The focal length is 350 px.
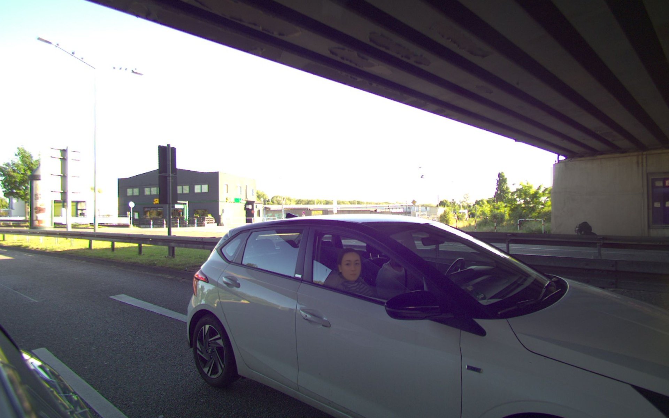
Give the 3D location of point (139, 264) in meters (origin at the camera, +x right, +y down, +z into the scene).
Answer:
(-5.21, 1.51, 9.55)

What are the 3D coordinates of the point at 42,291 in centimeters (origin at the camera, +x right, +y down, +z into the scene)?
(-583, 164, 706)

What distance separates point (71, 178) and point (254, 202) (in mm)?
33420

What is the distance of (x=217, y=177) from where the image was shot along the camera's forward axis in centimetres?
4789

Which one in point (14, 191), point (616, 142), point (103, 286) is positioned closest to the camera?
point (103, 286)

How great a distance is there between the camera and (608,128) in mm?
15020

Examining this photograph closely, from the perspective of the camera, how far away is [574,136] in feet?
53.3

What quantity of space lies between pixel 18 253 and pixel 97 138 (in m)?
7.12

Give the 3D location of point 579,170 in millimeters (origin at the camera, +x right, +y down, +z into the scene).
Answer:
(14918, -2147, 20733)

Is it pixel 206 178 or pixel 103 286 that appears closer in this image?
pixel 103 286

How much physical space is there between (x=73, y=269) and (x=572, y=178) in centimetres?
2437

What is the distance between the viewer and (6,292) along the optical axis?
7.03 m

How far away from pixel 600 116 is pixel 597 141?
3.29 m

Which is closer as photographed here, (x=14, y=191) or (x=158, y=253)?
(x=158, y=253)

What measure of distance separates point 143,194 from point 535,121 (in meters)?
51.7

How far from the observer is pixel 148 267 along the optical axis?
361 inches

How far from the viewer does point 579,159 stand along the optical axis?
2088 cm

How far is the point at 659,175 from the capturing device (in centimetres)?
1845

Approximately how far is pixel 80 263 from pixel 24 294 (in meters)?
5.02

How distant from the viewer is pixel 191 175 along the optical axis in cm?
4887

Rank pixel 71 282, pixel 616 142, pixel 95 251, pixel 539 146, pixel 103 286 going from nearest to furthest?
pixel 103 286, pixel 71 282, pixel 95 251, pixel 539 146, pixel 616 142

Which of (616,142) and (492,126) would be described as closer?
(492,126)

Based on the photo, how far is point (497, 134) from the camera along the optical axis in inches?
615
